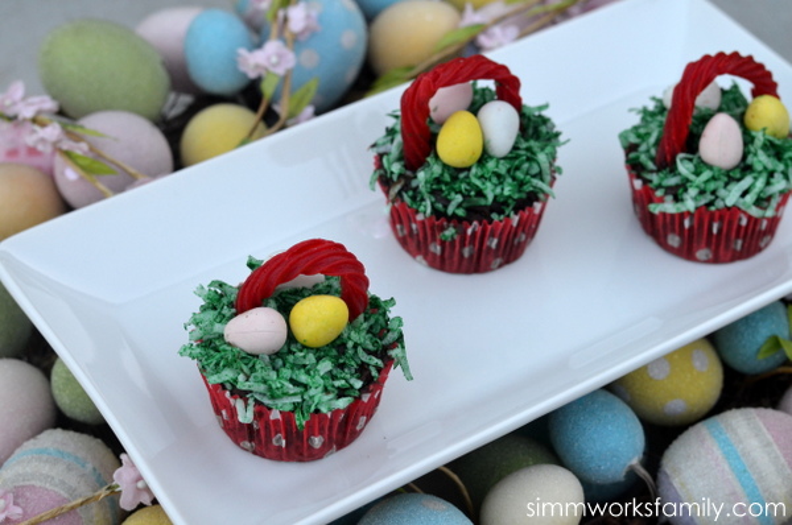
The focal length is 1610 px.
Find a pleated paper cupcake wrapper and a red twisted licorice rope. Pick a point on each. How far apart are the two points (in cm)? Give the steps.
Pleated paper cupcake wrapper: at (285, 429), depth ≈ 53.9 cm
Red twisted licorice rope: at (308, 267), depth ≈ 53.8 cm
Offset in the image plane ≈ 5.5 cm
Depth offset = 53.9 - 53.8 = 0.1 cm
Distance = √(offset in the image plane² + depth offset²) = √(5.5² + 0.1²) = 5.5 cm
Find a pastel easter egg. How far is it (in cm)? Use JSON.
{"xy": [102, 70], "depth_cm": 68.1}
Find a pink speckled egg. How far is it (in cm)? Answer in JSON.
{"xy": [119, 147], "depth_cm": 66.0}
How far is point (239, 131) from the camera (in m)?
0.687
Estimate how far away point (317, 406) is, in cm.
53.1
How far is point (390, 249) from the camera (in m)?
0.643
